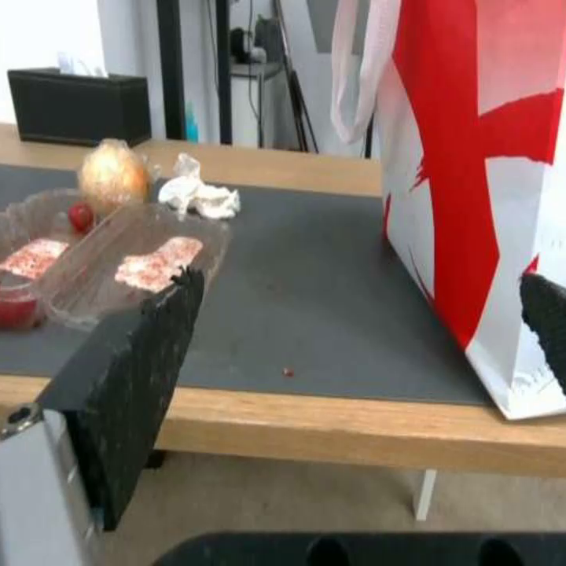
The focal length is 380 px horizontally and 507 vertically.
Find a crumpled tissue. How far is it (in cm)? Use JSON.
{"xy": [198, 196], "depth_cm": 51.5}
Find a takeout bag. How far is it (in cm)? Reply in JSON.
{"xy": [505, 158], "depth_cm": 24.2}
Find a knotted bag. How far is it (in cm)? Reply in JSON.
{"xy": [112, 177], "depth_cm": 48.7}
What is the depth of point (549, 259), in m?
0.247
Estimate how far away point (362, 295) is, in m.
0.390
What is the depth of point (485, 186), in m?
0.257
